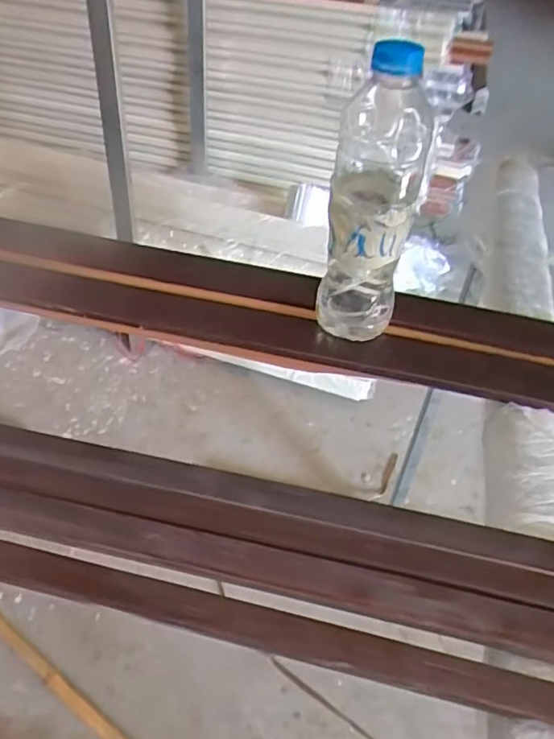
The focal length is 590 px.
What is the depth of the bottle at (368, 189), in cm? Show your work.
Opposite edges: (402, 40), (353, 341)
True size ~ 22.3 cm
Apparent size = sqrt((402 - 353)**2 + (341 - 40)**2) = 305 px
Distance from the camera = focal length * true size / apparent size = 590 * 22.3 / 305 = 43.1 cm
